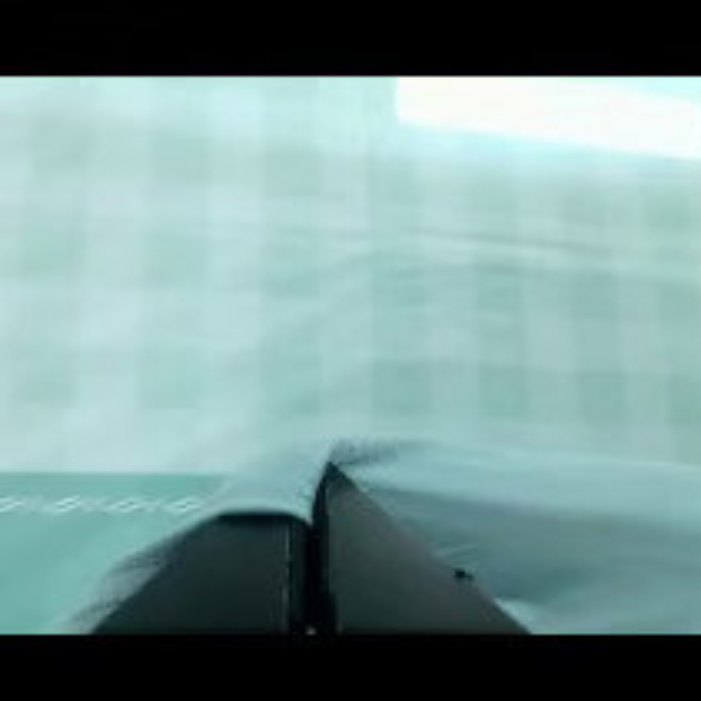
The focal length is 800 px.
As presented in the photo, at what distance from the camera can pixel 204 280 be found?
1.721ft

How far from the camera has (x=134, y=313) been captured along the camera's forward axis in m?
0.50

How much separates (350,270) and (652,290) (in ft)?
0.81

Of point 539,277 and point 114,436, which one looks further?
point 539,277

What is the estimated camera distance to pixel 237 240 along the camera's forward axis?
53.9 centimetres

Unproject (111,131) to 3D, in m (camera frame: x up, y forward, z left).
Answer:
(0.148, 0.535, 0.161)

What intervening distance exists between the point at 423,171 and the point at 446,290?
0.09 m

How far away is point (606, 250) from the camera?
2.065 ft

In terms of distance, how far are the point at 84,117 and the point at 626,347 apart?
42.4 cm

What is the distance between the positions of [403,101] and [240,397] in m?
0.27

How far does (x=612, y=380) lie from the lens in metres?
0.60

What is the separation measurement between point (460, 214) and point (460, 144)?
0.06 metres

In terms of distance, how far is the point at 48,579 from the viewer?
1.461 feet

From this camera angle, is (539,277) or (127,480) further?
(539,277)

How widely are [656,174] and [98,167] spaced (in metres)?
0.44

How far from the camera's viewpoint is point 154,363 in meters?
0.50

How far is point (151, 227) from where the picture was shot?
52.3 cm

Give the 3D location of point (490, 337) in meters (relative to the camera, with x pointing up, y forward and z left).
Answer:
(0.010, 0.579, -0.100)

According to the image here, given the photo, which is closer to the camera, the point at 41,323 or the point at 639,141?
the point at 41,323

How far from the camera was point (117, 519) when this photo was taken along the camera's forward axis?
1.519 feet

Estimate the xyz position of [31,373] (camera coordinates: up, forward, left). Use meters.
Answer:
(-0.014, 0.475, 0.193)
